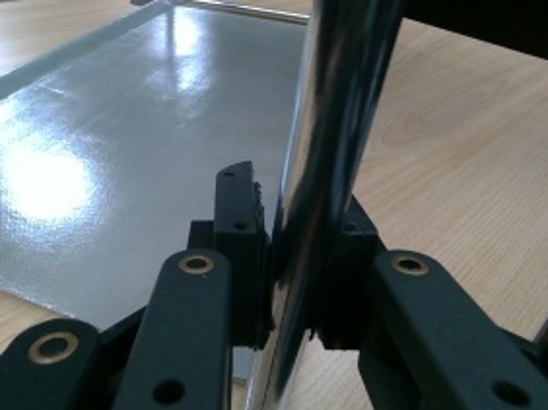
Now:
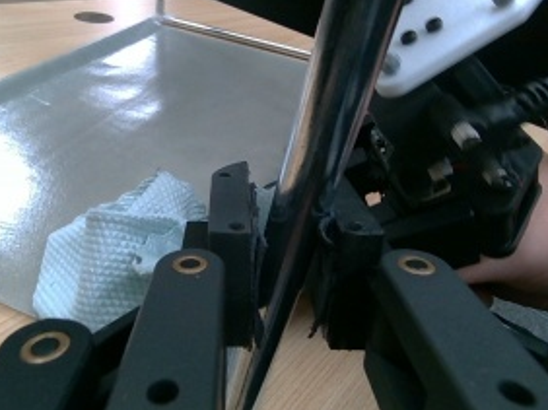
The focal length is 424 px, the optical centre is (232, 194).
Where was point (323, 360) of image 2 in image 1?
hidden
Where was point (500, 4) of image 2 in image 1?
out of view
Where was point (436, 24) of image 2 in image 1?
out of view
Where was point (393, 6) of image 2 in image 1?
on the gripper
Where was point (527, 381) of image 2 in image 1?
on the gripper
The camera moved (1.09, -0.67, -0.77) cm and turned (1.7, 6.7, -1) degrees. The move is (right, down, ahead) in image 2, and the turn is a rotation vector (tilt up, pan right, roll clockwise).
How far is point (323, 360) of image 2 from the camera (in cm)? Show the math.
In image 1: hidden, so can't triangulate
Depth by eye ≈ 18.5 cm
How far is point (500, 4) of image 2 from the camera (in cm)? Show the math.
In image 1: out of view, so can't triangulate
Depth by eye ≈ 10.8 cm
